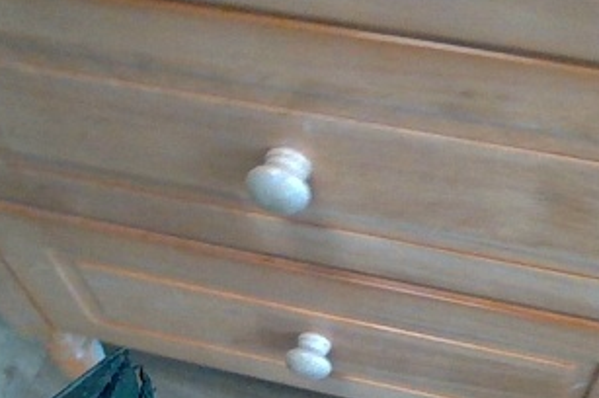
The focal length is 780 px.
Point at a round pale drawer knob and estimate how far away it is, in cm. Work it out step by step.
Position in the image: (278, 186)
Opposite edges: (279, 149), (279, 213)
Size in the image = 213 - 149 = 64 px
Real size ≈ 2.5 cm
Distance = focal length · real size / size in the image = 780 · 2.5 / 64 = 30.5 cm
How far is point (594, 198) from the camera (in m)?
0.278
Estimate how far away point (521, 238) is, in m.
0.307
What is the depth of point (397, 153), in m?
0.285
